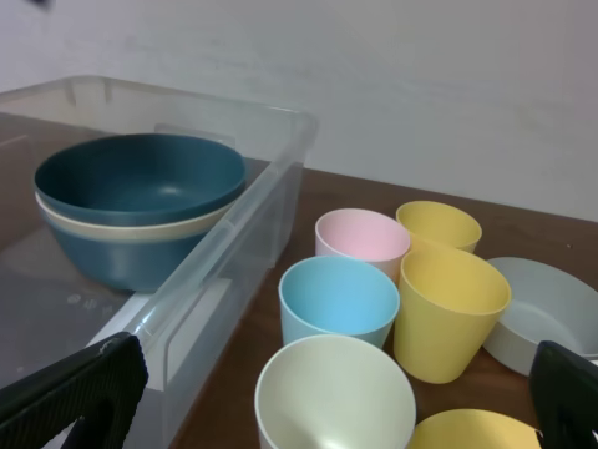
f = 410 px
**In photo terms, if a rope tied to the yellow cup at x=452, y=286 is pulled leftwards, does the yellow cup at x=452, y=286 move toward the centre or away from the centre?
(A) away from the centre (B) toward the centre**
(B)

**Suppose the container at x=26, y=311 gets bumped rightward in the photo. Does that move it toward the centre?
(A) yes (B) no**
(A)

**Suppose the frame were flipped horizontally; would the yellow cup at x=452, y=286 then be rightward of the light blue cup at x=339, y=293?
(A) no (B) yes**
(A)

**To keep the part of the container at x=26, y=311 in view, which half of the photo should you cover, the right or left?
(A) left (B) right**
(B)

